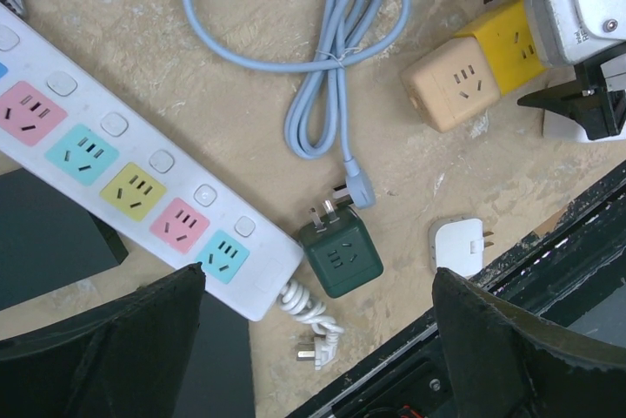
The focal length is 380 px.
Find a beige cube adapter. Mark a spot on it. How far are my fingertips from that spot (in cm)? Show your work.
Where the fingertips would meet: at (318, 273), depth ≈ 14.8 cm
Beige cube adapter: at (449, 82), depth ≈ 29.4 cm
Ahead = object depth − fingertip depth = 29.4 − 14.8 = 14.6 cm
Right of the fingertips ≈ 9.5 cm
Down from the fingertips ≈ -12.6 cm
Straight-line distance = √(ahead² + right² + down²) = √(14.6² + 9.5² + (-12.6)²) = 21.5 cm
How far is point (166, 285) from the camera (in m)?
0.12
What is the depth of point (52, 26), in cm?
28.1
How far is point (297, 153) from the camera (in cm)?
33.2
